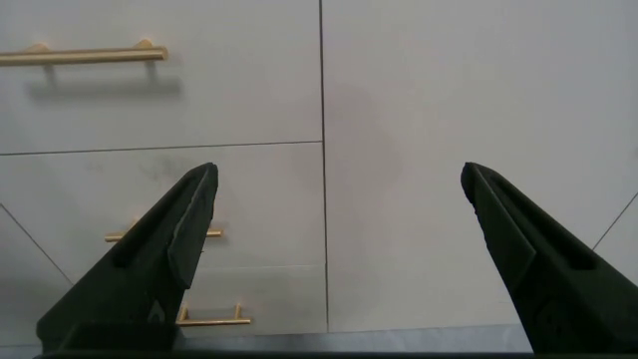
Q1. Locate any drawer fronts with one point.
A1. 150,110

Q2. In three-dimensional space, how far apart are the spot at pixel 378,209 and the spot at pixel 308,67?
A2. ~226 mm.

